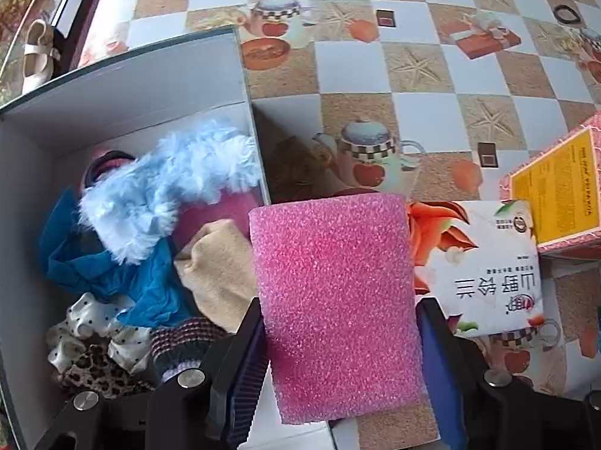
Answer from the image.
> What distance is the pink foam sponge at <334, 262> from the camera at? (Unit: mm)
roughly 102 mm
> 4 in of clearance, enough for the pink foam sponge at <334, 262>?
yes
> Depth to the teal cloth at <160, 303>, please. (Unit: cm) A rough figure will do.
roughly 23 cm
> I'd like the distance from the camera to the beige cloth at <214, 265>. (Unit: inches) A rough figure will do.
roughly 8 in
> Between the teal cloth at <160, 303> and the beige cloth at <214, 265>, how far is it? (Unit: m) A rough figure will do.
roughly 0.06 m
